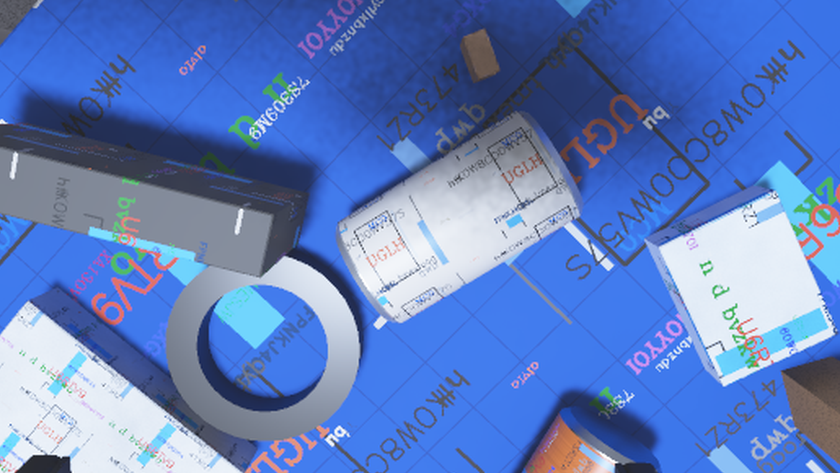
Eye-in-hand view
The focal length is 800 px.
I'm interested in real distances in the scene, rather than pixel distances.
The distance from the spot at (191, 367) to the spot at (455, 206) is 18.5 centimetres.
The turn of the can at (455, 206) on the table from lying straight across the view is 32°.
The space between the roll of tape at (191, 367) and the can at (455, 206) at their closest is 1.8 centimetres.
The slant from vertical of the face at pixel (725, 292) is 90°.
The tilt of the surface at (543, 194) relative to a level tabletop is 15°.
